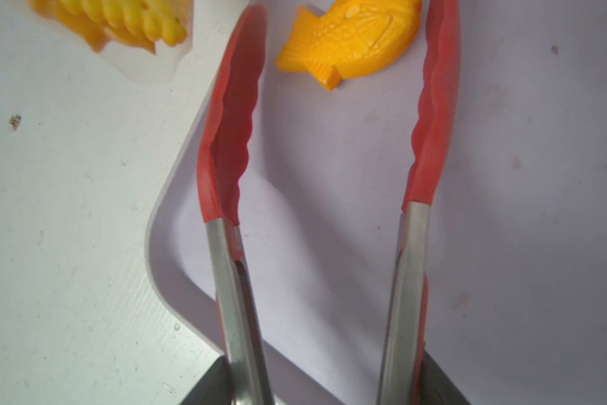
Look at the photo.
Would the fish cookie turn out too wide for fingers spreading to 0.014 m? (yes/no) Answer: yes
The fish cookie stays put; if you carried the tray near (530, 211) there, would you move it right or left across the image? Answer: left
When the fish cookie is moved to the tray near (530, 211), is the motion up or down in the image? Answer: down
